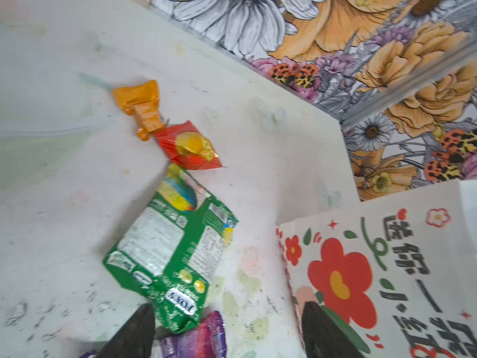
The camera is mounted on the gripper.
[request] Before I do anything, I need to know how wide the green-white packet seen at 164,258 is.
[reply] About 119 millimetres.
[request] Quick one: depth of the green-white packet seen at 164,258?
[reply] About 265 millimetres.
